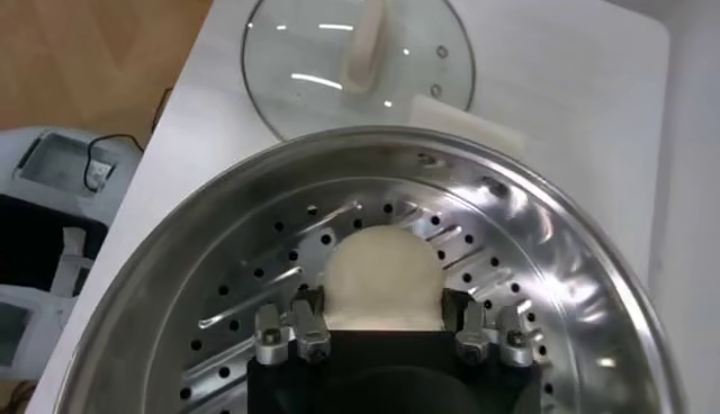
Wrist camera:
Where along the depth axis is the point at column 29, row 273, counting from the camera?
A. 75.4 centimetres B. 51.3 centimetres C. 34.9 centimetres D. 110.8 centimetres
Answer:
A
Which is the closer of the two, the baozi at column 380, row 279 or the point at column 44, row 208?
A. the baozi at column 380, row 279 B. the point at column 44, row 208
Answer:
A
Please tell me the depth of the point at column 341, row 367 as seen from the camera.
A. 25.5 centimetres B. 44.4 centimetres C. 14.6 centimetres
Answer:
C
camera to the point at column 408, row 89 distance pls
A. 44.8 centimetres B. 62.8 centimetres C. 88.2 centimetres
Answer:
A
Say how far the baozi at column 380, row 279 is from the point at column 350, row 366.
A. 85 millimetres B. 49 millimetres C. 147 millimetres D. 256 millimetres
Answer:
A
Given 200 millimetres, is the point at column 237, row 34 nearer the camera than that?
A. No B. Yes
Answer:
A
